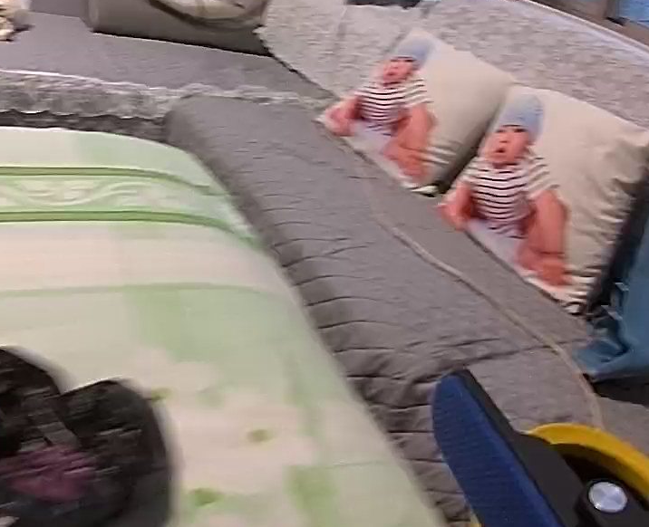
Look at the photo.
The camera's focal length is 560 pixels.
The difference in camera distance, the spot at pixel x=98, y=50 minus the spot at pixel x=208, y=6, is -38.8 cm.
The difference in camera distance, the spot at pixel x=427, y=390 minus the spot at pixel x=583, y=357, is -11.5 cm.
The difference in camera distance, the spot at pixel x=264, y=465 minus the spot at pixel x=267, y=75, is -146.5 cm.
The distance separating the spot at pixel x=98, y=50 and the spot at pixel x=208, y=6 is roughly 56.4 cm.
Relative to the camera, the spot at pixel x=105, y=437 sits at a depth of 22.4 cm.
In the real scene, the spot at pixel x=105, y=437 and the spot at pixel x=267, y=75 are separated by 169.0 cm, point to point.
